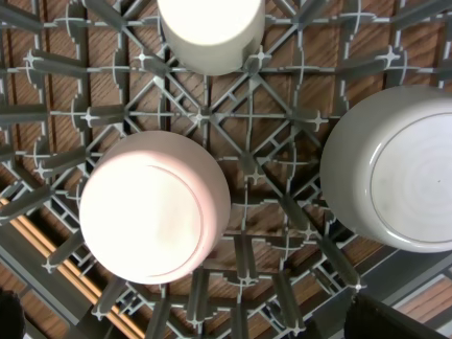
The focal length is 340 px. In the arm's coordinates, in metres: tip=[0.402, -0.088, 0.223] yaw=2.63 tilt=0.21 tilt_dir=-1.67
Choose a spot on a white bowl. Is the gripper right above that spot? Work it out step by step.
White bowl: pixel (421, 166)
Where the gripper would land: (201, 191)
Offset right in the image: about 0.135 m
Offset up in the image: about 0.022 m
Image right, in the arm's axes = (cos(yaw), sin(yaw)) = (cos(2.63), sin(2.63)) = (-0.872, 0.490)
Image up, in the arm's axes = (-sin(yaw), cos(yaw)) = (-0.490, -0.872)
Move = offset right * image right + offset up * image up = 0.135 * (-0.872, 0.490) + 0.022 * (-0.490, -0.872) = (-0.129, 0.047) m
New position = tip + move = (0.402, -0.088) + (-0.129, 0.047) = (0.273, -0.041) m
Distance to move = sqrt((-0.129)^2 + 0.047^2) = 0.137 m
Lined up (within 0.02 m)? 0.137 >= 0.02, so no
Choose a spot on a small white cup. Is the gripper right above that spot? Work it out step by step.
Small white cup: pixel (212, 30)
Where the gripper would land: (201, 191)
Offset right in the image: about 0.006 m
Offset up in the image: about 0.096 m
Image right, in the arm's axes = (cos(yaw), sin(yaw)) = (cos(2.63), sin(2.63)) = (-0.872, 0.490)
Image up, in the arm's axes = (-sin(yaw), cos(yaw)) = (-0.490, -0.872)
Move = offset right * image right + offset up * image up = 0.006 * (-0.872, 0.490) + 0.096 * (-0.490, -0.872) = (-0.052, -0.081) m
New position = tip + move = (0.402, -0.088) + (-0.052, -0.081) = (0.350, -0.169) m
Distance to move = sqrt((-0.052)^2 + (-0.081)^2) = 0.096 m
Lined up (within 0.02 m)? 0.096 >= 0.02, so no
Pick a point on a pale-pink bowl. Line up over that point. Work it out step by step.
Pale-pink bowl: pixel (156, 204)
Where the gripper would land: (201, 191)
Offset right in the image: about -0.030 m
Offset up in the image: about -0.009 m
Image right, in the arm's axes = (cos(yaw), sin(yaw)) = (cos(2.63), sin(2.63)) = (-0.872, 0.490)
Image up, in the arm's axes = (-sin(yaw), cos(yaw)) = (-0.490, -0.872)
Move = offset right * image right + offset up * image up = -0.030 * (-0.872, 0.490) + (-0.009) * (-0.490, -0.872) = (0.031, -0.007) m
New position = tip + move = (0.402, -0.088) + (0.031, -0.007) = (0.433, -0.095) m
Distance to move = sqrt(0.031^2 + (-0.007)^2) = 0.032 m
Lined up before moving (within 0.02 m)? 0.032 >= 0.02, so no
